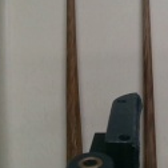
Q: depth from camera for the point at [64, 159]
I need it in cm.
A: 13.3 cm.
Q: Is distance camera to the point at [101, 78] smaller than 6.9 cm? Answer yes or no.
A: No.
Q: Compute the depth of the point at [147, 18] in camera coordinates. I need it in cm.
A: 19.2 cm.
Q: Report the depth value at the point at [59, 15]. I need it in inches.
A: 7.6 in.
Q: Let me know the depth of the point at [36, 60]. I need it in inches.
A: 6.7 in.
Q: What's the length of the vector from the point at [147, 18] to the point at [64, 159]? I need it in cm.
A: 11.1 cm.
